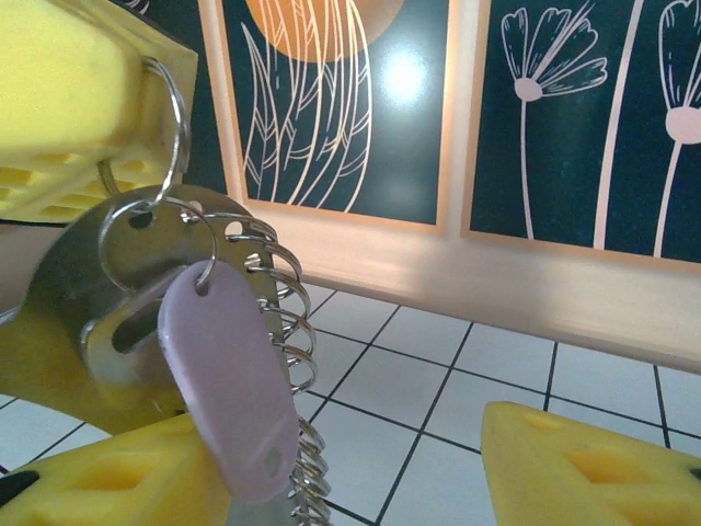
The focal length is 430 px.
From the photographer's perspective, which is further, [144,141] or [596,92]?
[596,92]

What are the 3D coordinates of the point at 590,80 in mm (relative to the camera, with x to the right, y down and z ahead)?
(237, -184, 422)

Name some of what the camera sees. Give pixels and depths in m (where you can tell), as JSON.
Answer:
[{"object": "tan wall ledge", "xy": [493, 285], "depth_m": 0.554}, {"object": "thin silver metal keyring", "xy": [168, 115]}]

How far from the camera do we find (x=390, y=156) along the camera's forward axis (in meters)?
0.55

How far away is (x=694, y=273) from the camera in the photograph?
1.464ft

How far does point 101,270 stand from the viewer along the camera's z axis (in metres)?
0.08

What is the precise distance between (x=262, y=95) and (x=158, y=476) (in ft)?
1.99

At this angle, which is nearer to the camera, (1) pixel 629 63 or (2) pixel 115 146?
(2) pixel 115 146

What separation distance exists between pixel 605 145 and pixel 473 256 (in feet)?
0.62

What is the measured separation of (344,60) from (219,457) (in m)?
0.54

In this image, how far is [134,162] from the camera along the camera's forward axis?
0.07 m

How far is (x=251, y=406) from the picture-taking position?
0.08m

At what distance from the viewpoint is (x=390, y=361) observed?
493mm

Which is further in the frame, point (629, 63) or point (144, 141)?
point (629, 63)

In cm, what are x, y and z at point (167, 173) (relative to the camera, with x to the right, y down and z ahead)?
(-3.3, -1.7, 7.8)

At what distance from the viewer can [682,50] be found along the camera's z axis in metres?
0.38

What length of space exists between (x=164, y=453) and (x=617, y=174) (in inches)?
19.67

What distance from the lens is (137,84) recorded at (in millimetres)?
64
